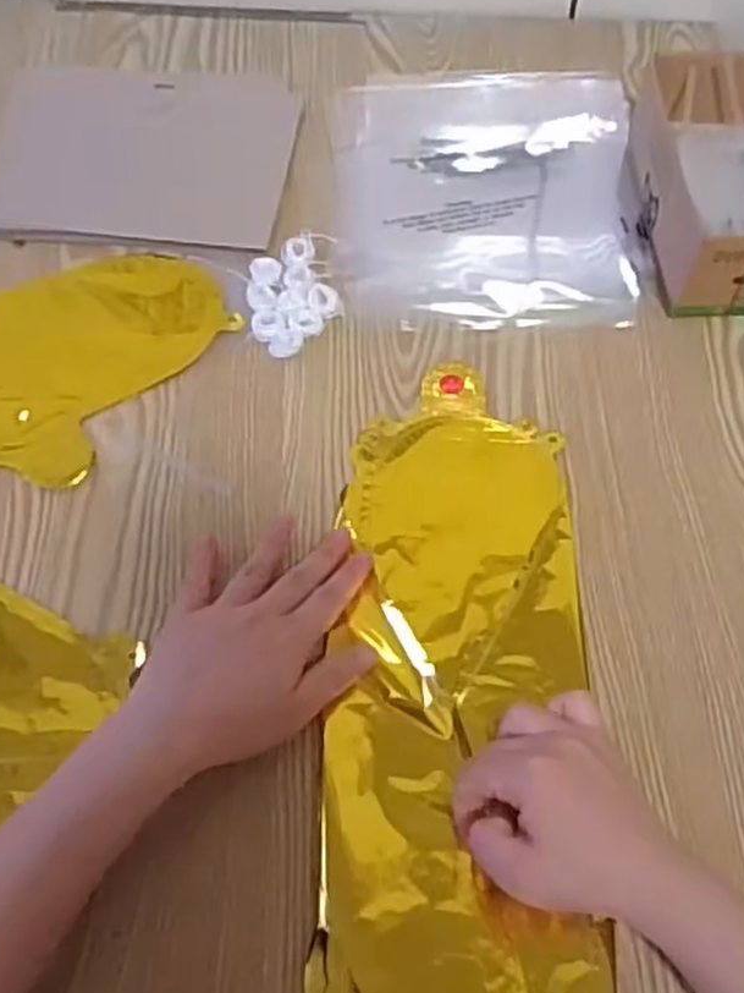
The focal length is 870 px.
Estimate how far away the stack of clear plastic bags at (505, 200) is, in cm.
62.6
